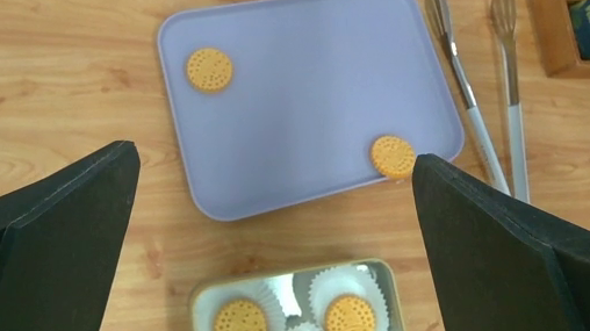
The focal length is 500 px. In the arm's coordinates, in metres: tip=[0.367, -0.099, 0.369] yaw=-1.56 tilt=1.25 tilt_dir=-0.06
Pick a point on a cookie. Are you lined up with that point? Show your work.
Cookie: pixel (240, 317)
Spot straight below the gripper: (196, 246)
Offset right in the image ≈ 0.043 m
Offset up in the image ≈ -0.060 m
Image right, in the arm's axes = (cos(yaw), sin(yaw)) = (cos(-1.56), sin(-1.56)) = (0.011, -1.000)
Image up, in the arm's axes = (-sin(yaw), cos(yaw)) = (1.000, 0.011)
Move = offset right × image right + offset up × image up = 0.043 × (0.011, -1.000) + (-0.060) × (1.000, 0.011) = (-0.060, -0.044) m
Target = tip + move = (0.367, -0.099) + (-0.060, -0.044) = (0.307, -0.143) m
Distance to move = √((-0.060)² + (-0.044)²) = 0.074 m
Lined up (within 0.02 m)? 0.074 ≥ 0.02, so no
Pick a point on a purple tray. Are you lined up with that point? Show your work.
Purple tray: pixel (337, 85)
Spot straight below the gripper: (196, 246)
Offset right in the image ≈ 0.140 m
Offset up in the image ≈ 0.174 m
Image right, in the arm's axes = (cos(yaw), sin(yaw)) = (cos(-1.56), sin(-1.56)) = (0.011, -1.000)
Image up, in the arm's axes = (-sin(yaw), cos(yaw)) = (1.000, 0.011)
Move = offset right × image right + offset up × image up = 0.140 × (0.011, -1.000) + 0.174 × (1.000, 0.011) = (0.176, -0.138) m
Target = tip + move = (0.367, -0.099) + (0.176, -0.138) = (0.543, -0.237) m
Distance to move = √(0.176² + (-0.138)²) = 0.224 m
Lined up (within 0.02 m)? 0.224 ≥ 0.02, so no
